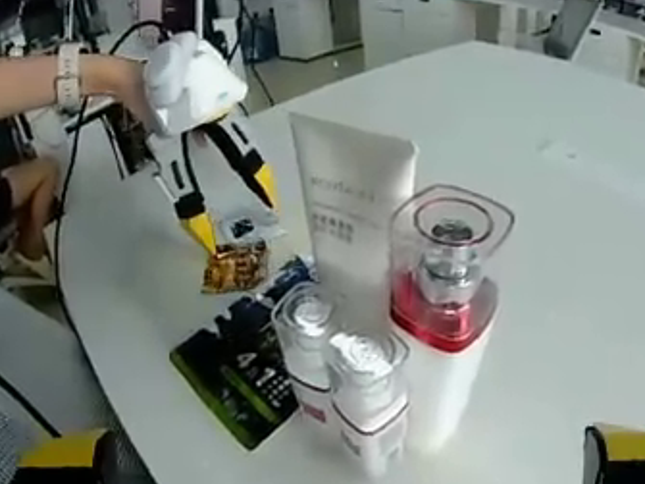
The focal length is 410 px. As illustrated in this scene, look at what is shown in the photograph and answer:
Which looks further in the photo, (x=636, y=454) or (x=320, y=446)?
(x=320, y=446)

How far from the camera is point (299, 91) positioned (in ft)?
9.335

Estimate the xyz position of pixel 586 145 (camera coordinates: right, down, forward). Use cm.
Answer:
(38.3, -14.5, 49.2)

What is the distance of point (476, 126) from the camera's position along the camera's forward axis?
0.558 metres

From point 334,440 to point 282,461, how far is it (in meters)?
0.036

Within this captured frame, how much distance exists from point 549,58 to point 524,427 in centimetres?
101.4

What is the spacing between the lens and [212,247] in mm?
379

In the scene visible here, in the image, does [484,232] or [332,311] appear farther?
[332,311]

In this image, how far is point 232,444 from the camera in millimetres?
239

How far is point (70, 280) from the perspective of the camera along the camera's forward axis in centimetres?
39.3

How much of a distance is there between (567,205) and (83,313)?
522mm

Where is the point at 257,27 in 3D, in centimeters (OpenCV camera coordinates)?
(-65.7, -205.9, 350.1)

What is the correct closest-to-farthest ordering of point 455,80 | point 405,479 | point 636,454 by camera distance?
point 636,454
point 405,479
point 455,80

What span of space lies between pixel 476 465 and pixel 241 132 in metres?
0.348

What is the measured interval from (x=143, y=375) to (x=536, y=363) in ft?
0.982

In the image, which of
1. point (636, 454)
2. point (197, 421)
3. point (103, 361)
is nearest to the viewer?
point (636, 454)

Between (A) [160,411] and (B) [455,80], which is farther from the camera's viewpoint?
(B) [455,80]

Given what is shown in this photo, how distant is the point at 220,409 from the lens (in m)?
0.259

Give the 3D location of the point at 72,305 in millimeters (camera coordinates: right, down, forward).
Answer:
(-262, 64, 362)

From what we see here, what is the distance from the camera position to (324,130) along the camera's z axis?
0.155 m

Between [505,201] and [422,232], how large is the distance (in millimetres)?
322

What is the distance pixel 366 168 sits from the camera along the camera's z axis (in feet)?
0.487

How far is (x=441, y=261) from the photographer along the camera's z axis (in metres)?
0.132
